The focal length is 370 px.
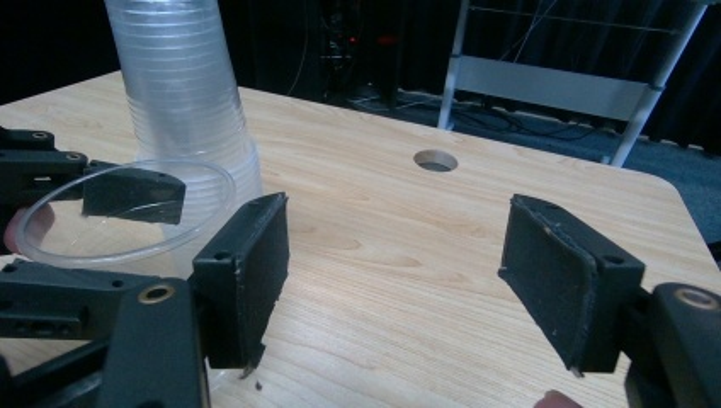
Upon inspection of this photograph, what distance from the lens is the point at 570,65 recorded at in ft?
5.914

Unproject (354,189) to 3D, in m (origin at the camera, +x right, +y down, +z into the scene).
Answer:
(-0.004, -0.015, 0.364)

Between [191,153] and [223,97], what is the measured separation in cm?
3.5

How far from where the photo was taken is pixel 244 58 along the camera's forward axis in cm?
150.6

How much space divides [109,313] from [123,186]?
0.073 m

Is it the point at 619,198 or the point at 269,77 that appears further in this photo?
the point at 269,77

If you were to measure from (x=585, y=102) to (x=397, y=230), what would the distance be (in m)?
1.516

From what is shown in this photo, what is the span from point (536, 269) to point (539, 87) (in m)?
1.648

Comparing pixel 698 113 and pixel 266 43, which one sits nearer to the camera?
pixel 266 43

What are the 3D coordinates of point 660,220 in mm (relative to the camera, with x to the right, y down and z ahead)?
(283, 15, 343)

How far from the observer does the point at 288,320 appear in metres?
0.240

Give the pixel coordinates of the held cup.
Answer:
(119,247)

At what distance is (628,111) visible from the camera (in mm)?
1448

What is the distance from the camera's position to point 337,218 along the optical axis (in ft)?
1.073

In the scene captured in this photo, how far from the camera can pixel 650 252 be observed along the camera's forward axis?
1.007 ft

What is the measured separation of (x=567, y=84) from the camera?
145.4cm

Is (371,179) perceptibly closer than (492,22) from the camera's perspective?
Yes

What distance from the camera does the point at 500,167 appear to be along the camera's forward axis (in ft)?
1.346
